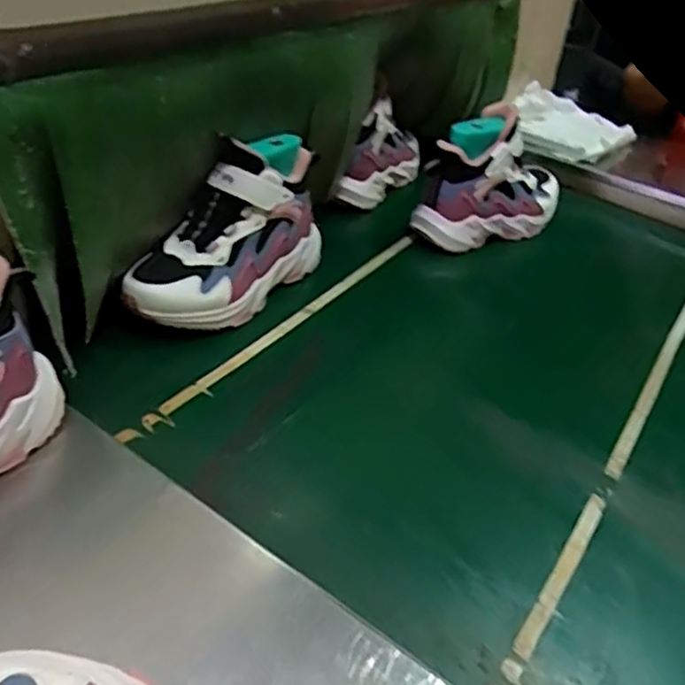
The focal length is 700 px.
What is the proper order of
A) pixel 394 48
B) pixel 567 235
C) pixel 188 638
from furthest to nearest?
pixel 567 235
pixel 394 48
pixel 188 638

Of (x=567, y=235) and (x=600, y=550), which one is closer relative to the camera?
(x=600, y=550)

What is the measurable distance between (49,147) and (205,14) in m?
0.158

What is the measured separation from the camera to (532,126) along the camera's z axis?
42.37 inches

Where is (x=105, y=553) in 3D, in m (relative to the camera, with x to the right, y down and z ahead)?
(-0.149, 0.133, 0.440)

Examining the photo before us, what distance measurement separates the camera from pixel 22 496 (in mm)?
464

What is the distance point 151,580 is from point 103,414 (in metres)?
0.149

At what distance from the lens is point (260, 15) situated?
576mm

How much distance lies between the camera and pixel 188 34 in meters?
0.522

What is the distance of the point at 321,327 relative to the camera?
2.250 feet

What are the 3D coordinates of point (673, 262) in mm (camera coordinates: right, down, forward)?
(465, -113, 984)

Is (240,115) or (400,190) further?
(400,190)

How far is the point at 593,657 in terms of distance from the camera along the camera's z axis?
1.395 ft

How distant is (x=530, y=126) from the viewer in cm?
107.5

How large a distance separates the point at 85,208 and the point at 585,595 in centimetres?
44.6

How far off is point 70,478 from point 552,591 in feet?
1.096

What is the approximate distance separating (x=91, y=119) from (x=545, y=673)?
18.37 inches

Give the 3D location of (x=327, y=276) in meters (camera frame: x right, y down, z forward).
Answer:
(-0.018, -0.078, 0.824)

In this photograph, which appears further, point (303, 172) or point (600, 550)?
point (303, 172)

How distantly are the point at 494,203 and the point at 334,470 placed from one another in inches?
14.99

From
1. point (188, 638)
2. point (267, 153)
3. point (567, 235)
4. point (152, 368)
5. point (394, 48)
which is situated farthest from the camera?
point (567, 235)

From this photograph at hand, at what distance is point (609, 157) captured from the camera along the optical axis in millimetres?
1031

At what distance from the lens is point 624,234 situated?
3.221 ft
